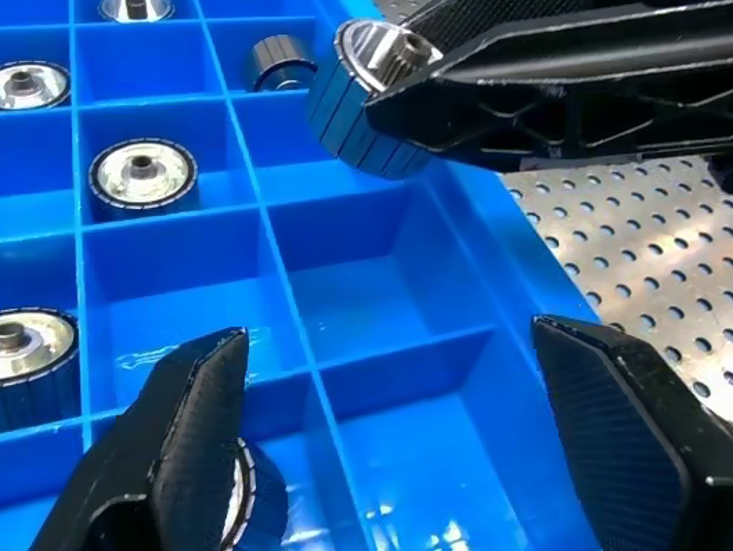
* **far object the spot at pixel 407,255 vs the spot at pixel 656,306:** spot at pixel 656,306
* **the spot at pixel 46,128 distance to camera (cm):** 17
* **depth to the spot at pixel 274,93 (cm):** 20
